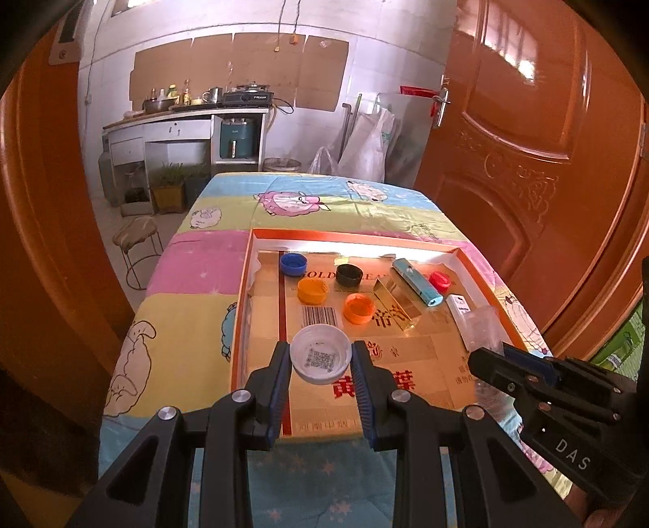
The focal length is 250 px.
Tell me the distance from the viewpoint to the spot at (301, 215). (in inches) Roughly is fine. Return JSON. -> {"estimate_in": 16}
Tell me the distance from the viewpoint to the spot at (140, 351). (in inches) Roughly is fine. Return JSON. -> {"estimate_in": 7}
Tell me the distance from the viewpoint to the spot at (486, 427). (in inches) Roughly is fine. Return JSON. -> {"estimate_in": 2}
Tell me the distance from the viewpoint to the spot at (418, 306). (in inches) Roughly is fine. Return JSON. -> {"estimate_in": 11}
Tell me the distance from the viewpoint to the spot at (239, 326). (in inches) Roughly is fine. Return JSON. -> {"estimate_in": 8}
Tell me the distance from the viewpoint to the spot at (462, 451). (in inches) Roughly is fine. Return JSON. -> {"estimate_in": 2}
